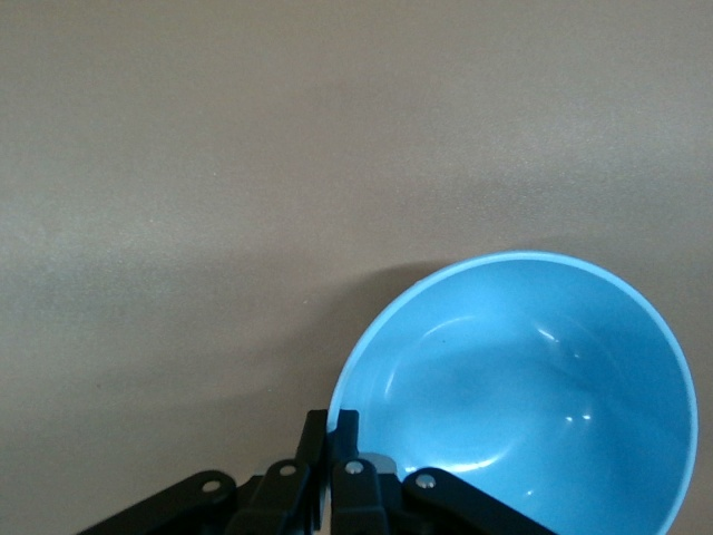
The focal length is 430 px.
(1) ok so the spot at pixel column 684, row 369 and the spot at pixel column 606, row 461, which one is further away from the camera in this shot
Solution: spot at pixel column 606, row 461
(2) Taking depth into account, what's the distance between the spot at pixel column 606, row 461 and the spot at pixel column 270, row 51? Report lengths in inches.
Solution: 8.9
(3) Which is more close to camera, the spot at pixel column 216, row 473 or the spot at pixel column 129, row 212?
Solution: spot at pixel column 216, row 473
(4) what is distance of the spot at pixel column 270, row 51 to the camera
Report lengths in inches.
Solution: 7.4
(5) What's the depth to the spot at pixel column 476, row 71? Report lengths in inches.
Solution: 7.5
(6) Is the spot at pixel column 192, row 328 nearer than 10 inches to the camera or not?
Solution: yes
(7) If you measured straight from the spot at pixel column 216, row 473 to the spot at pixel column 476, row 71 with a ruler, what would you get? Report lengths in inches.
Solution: 7.3
